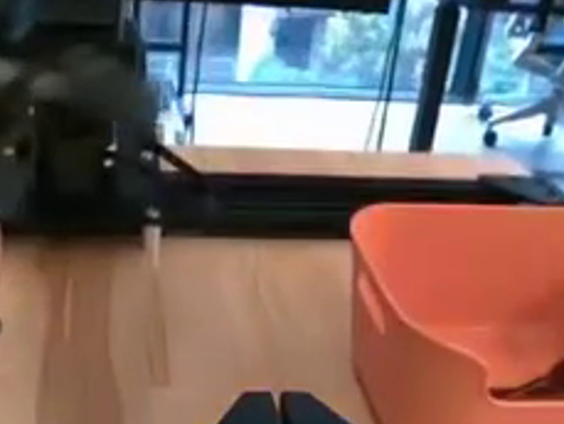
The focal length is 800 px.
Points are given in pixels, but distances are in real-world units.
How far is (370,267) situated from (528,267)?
14.3 centimetres

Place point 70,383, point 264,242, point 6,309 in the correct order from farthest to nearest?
1. point 264,242
2. point 6,309
3. point 70,383

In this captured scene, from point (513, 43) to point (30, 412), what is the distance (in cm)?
343.8

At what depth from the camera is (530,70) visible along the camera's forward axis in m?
3.58

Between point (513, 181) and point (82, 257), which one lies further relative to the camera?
point (513, 181)

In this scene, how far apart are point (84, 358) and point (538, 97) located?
11.224ft

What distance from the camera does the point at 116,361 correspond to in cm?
42.2

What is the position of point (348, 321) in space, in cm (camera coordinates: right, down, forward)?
(4.0, 6.7, 48.8)

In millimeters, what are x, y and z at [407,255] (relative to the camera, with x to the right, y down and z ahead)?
(71, 26, 465)

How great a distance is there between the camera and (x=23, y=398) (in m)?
0.38

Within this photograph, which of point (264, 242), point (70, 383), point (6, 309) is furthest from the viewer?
point (264, 242)

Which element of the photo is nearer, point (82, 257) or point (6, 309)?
point (6, 309)

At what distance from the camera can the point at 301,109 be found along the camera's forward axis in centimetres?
353.7

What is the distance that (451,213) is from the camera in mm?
464

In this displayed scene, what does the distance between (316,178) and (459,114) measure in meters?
3.06

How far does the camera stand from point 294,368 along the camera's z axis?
436mm

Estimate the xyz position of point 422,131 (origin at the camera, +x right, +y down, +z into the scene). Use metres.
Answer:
(0.459, -0.259, 2.745)

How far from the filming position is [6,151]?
1.867 feet

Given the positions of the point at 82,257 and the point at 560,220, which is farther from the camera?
the point at 82,257

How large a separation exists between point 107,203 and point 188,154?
159mm

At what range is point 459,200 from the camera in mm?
666

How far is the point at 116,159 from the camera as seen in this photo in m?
0.56

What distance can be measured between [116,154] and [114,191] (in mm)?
27
